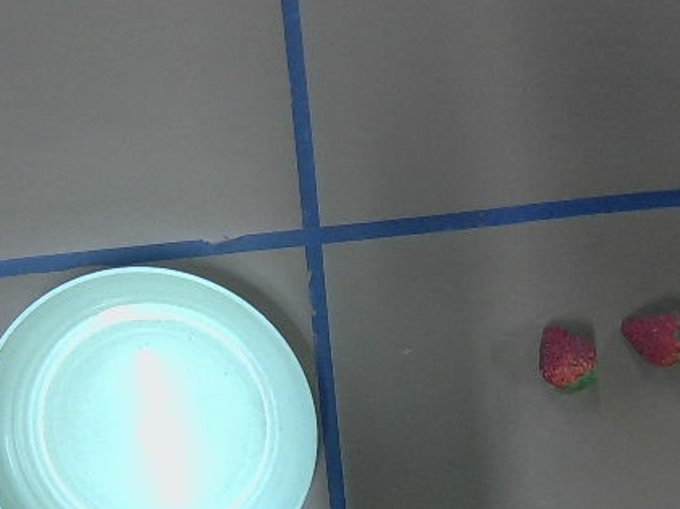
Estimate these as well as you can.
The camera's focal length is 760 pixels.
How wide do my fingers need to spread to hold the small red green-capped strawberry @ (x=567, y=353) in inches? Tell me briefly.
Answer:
Roughly 1.2 inches.
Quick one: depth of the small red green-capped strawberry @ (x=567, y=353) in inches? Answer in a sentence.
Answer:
I'd say 17.0 inches.
